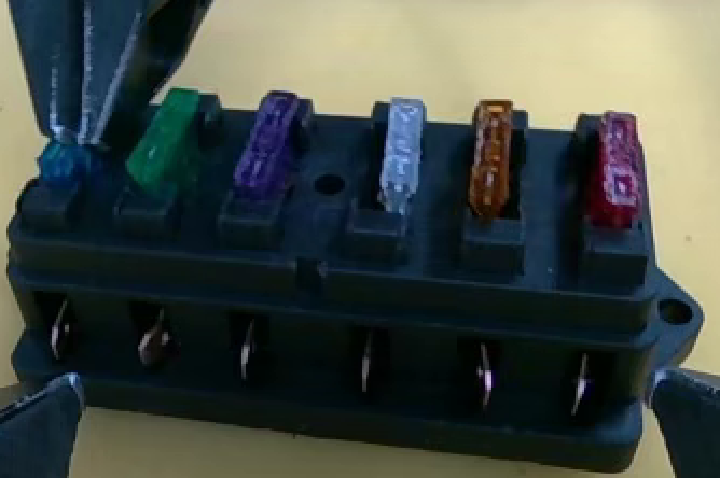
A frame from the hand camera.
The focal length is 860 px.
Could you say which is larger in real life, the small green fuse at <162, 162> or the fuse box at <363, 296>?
The fuse box.
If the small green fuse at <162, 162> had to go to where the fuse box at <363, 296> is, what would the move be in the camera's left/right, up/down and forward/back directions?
2.7 centimeters to the right / 1.8 centimeters down / 0.2 centimeters back.
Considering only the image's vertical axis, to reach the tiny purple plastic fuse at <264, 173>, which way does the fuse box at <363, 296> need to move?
Up.
